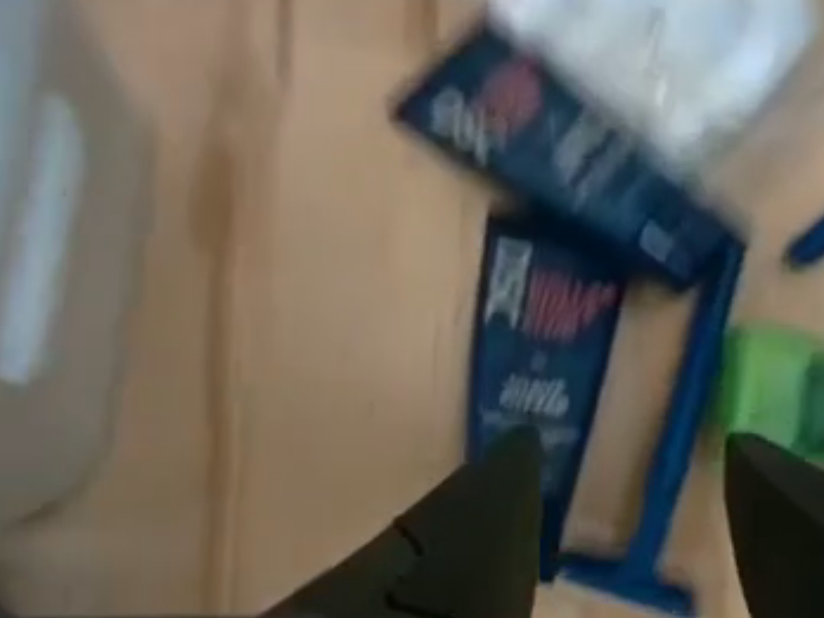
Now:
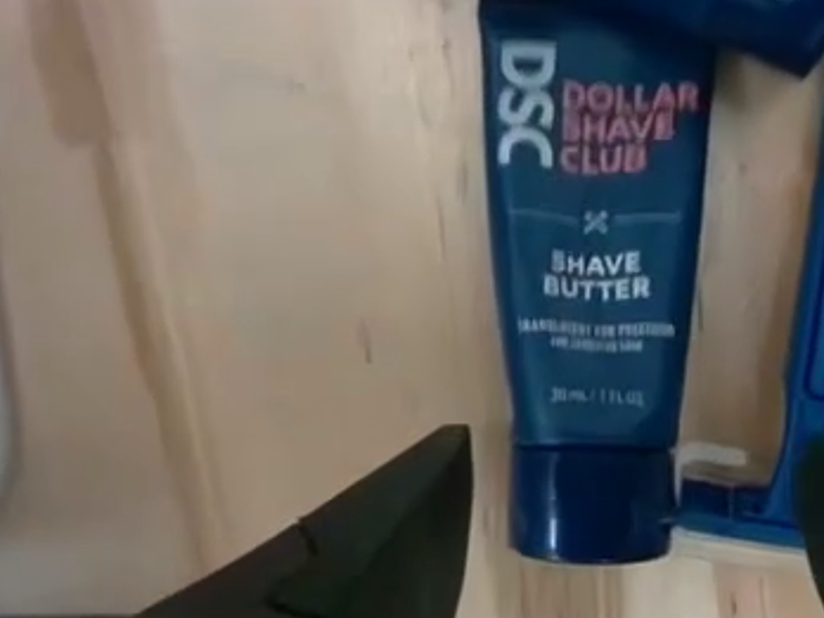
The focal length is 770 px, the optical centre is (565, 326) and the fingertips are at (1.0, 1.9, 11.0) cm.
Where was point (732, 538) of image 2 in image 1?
[599, 590]
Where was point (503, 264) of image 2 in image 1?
[476, 374]
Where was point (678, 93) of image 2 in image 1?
[602, 293]
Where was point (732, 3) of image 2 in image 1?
[641, 250]
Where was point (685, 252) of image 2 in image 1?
[593, 391]
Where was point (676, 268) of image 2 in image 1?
[586, 399]
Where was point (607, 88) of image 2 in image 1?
[560, 280]
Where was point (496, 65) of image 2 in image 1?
[492, 251]
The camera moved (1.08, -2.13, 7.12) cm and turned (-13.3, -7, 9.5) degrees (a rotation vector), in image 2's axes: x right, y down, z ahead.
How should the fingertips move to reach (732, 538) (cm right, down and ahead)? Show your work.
Same point in image 1: (599, 590)
Lens distortion: small
Corrected for the turn = (599, 590) rotated by (13.3, 7, -9.5) degrees = (718, 388)
Parallax in y = 388 - 538 = -150 px
Pixels from centre = 388 - 326 = 62 px
Depth = (focal length · move down - pixels from centre · move ahead) / parallax = (770 · (-2.13) - 62 · 7.12) / (-150) = (-1640.1 - 441.44) / (-150) = -2081.54 / (-150) = 13.9 cm
Right of the camera = (x - centre x) · depth / focal length = (732 - 565) · 13.9 / 770 = 3.0 cm
Down from the camera = (y - centre y) · depth / focal length = (538 - 326) · 13.9 / 770 = 3.8 cm
Offset = (right, down, depth) - fingertips = (3.0, 3.8, 13.9) - (1.0, 1.9, 11.0) = (2.0, 1.9, 2.9) cm
Would closing now pinch that exact spot? no
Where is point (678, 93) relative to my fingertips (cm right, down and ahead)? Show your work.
Same point in image 1: (602, 293)
Lens distortion: small
Corrected for the turn = (602, 293) rotated by (13.3, 7, -9.5) degrees = (679, 94)
Parallax in x = 679 - 678 = 1 px, too small to triangulate
Estimated depth ≈ 13.5 cm
Right of the camera = (x - centre x) · depth / focal length = (678 - 565) · 13.5 / 770 = 2.0 cm
Down from the camera = (y - centre y) · depth / focal length = (93 - 326) · 13.5 / 770 = -4.1 cm
Offset = (right, down, depth) - fingertips = (2.0, -4.1, 13.5) - (1.0, 1.9, 11.0) = (1.0, -6.0, 2.5) cm
Would closing now pinch that exact spot? no
